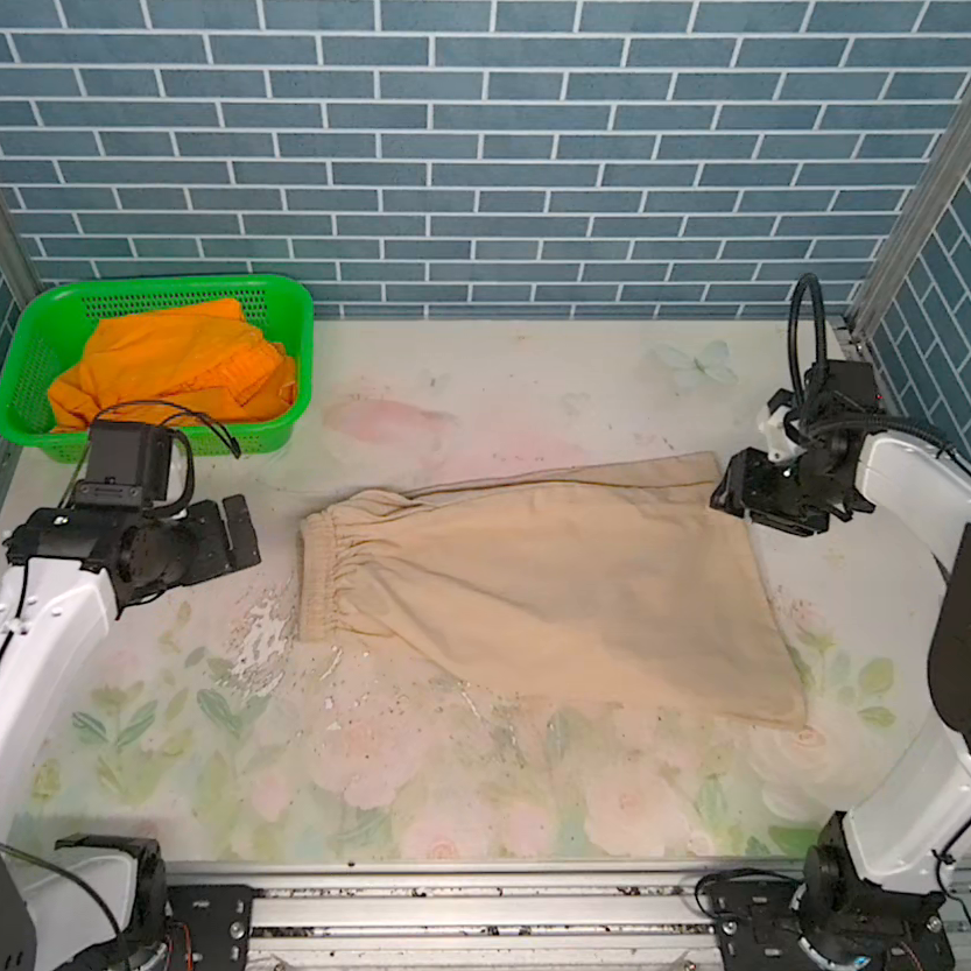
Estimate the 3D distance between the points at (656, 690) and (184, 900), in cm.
49.0
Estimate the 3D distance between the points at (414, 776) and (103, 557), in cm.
43.8
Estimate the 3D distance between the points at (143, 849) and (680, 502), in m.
0.683
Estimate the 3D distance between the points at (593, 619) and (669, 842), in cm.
22.4
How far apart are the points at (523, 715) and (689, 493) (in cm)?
34.7
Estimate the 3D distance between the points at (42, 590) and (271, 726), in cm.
41.9
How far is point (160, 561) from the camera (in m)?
0.683
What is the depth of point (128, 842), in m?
0.677
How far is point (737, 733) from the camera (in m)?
0.870
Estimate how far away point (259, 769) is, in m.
0.846
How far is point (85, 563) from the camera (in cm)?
55.7
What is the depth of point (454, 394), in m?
1.181
